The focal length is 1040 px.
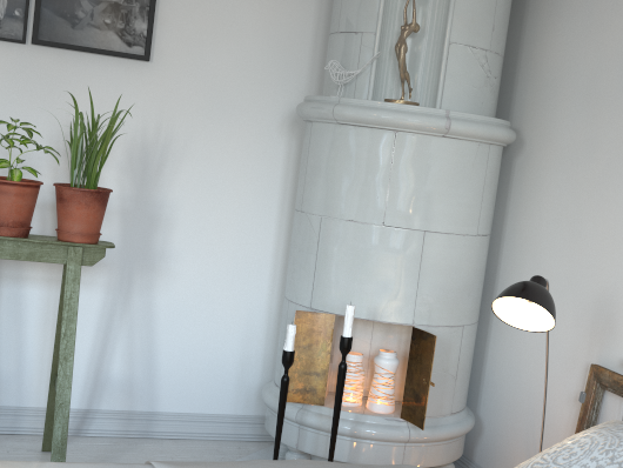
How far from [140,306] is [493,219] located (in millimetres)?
1371

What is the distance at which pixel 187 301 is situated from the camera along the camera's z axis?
4007 millimetres

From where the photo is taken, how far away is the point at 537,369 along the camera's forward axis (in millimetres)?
3492

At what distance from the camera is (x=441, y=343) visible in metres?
3.49

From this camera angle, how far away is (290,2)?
3.99m

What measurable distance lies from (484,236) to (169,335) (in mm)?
1274

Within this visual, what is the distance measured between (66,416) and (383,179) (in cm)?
126

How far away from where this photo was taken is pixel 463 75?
345 centimetres

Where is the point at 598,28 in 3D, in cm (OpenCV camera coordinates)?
(92, -66, 334)

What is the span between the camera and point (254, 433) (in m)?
4.10

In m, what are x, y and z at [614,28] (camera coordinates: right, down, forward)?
(0.95, -0.64, 3.26)

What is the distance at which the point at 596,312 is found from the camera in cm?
319

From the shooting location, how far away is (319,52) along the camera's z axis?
13.3 feet

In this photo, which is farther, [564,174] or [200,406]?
[200,406]

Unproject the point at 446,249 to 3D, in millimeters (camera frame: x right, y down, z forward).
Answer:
(447, 53, 3444)

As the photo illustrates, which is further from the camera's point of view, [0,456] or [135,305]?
[135,305]

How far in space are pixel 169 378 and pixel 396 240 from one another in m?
1.16

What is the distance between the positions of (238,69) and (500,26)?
39.9 inches

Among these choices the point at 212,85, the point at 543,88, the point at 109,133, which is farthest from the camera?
the point at 212,85

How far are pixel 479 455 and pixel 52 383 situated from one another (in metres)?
1.56

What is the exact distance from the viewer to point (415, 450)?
348cm

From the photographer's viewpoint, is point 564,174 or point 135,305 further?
point 135,305

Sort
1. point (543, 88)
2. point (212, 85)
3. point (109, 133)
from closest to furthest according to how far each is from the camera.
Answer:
point (109, 133)
point (543, 88)
point (212, 85)
